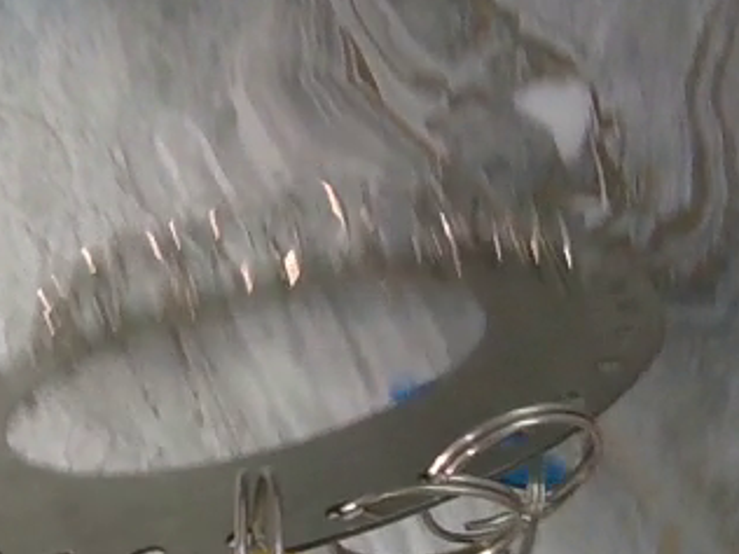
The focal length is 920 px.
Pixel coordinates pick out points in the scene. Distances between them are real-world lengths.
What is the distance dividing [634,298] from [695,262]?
0.060ft

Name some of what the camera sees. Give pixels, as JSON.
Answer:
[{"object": "keyring", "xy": [546, 333]}]

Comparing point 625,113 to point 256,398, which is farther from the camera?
point 625,113

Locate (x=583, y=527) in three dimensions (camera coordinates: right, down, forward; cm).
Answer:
(4.9, 5.9, 22.5)

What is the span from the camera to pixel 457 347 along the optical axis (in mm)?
232

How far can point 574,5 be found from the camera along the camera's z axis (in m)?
0.252

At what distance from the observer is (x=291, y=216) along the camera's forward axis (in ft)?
0.773

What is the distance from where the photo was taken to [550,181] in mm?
242

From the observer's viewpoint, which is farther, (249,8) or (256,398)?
(249,8)

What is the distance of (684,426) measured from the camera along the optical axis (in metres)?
0.232

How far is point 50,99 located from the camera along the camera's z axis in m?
0.238

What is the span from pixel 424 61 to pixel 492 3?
25 millimetres

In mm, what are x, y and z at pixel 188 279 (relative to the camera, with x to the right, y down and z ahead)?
(-47, 1, 231)

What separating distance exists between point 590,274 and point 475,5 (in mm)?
78

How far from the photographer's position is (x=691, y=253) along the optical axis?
240 mm

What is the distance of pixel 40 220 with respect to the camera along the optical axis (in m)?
0.231

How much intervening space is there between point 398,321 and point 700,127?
92mm
